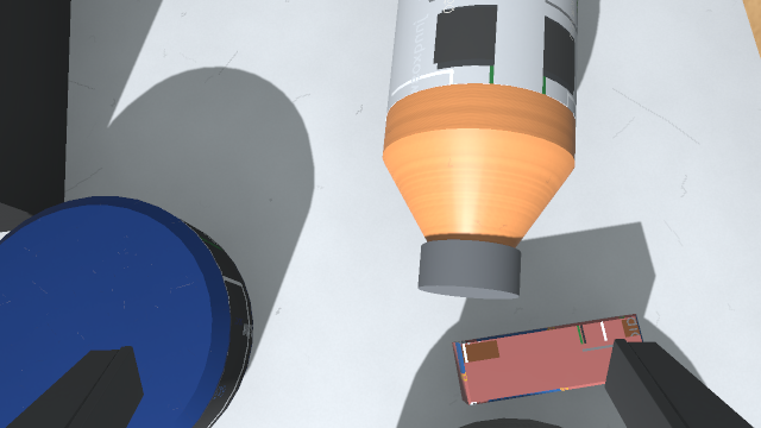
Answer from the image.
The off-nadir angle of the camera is 14 degrees.
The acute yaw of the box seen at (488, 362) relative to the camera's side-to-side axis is 9 degrees.
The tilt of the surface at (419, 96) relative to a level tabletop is 42 degrees.
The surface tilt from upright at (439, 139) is 49 degrees.
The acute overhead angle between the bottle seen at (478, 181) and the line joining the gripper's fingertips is 84 degrees.
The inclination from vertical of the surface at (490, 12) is 85 degrees.
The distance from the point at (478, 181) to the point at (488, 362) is 2 inches.
